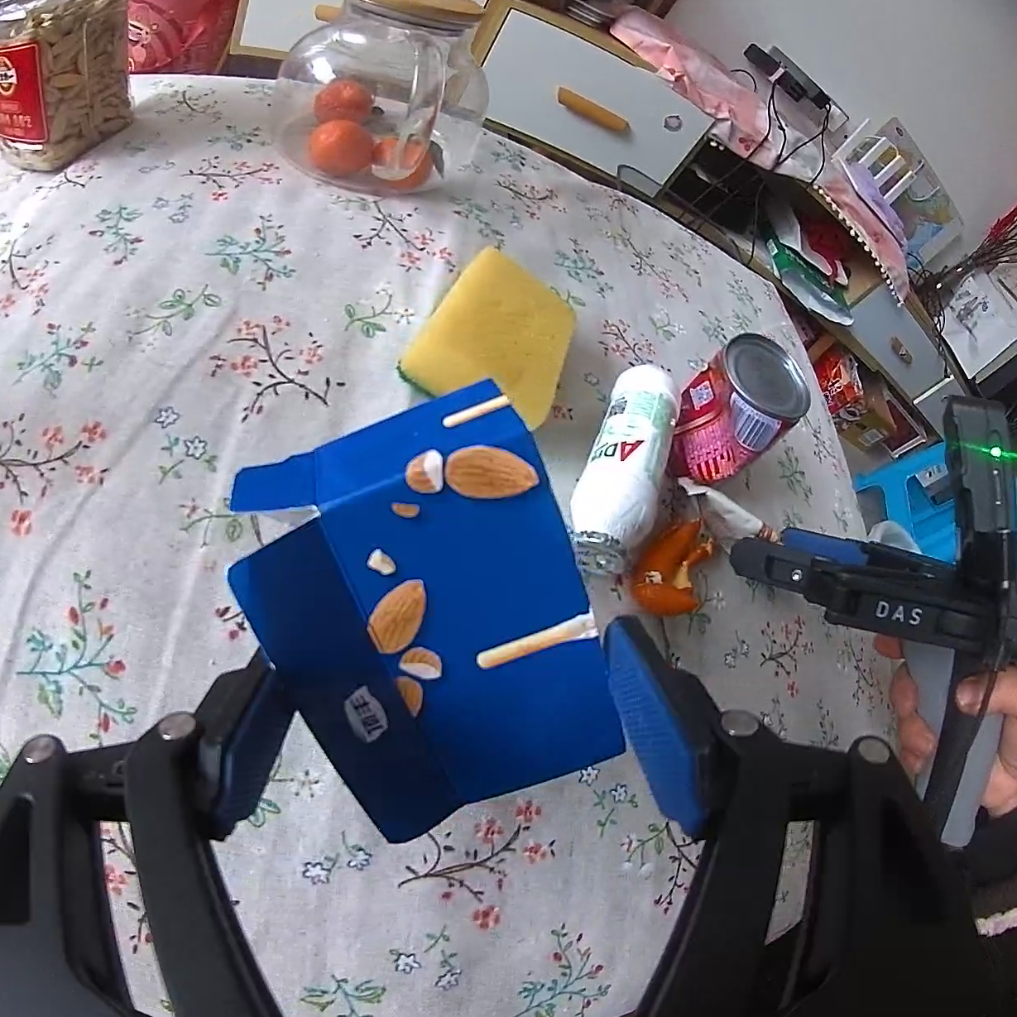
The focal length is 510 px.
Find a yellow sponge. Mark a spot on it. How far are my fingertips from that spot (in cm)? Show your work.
Where the fingertips would meet: pixel (454, 628), depth ≈ 13.1 cm
Yellow sponge: pixel (504, 327), depth ≈ 20.8 cm
Ahead = object depth − fingertip depth = 20.8 − 13.1 = 7.7 cm
Right of the fingertips ≈ 2.1 cm
Down from the fingertips ≈ -10.6 cm
Straight-line distance = √(ahead² + right² + down²) = √(7.7² + 2.1² + (-10.6)²) = 13.3 cm
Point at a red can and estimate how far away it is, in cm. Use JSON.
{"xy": [752, 394], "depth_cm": 19.8}
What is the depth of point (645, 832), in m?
0.17
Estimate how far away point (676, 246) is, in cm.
39.3
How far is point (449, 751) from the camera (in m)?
0.11
